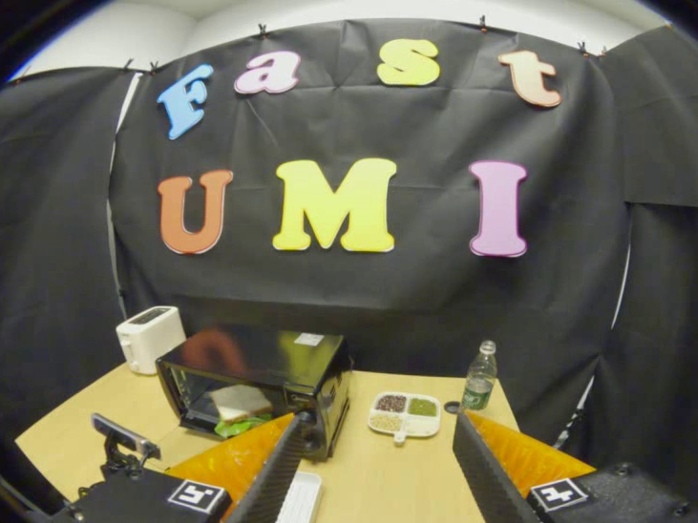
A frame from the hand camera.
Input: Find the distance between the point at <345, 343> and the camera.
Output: Around 61.6 cm.
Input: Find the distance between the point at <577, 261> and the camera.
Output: Around 69.4 cm.
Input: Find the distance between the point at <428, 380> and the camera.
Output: Around 72.8 cm.
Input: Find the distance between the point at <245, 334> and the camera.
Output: Around 62.3 cm.
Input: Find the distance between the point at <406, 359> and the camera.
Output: Around 82.7 cm.
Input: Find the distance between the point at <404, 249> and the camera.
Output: Around 79.5 cm.
